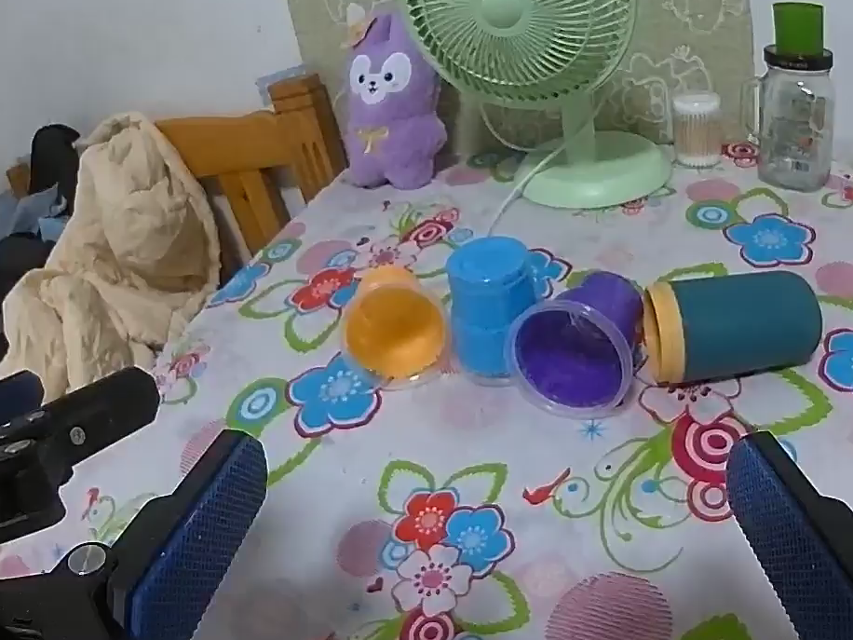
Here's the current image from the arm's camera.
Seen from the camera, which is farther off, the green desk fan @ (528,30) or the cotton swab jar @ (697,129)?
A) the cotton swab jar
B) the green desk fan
A
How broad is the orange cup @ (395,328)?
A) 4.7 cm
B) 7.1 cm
B
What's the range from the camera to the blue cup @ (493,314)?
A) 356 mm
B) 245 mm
A
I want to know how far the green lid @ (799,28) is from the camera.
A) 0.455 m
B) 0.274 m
A
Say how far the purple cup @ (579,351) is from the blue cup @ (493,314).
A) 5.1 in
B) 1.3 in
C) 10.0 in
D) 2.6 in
D
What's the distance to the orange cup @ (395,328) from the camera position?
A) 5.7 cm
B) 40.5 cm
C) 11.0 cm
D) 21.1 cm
B
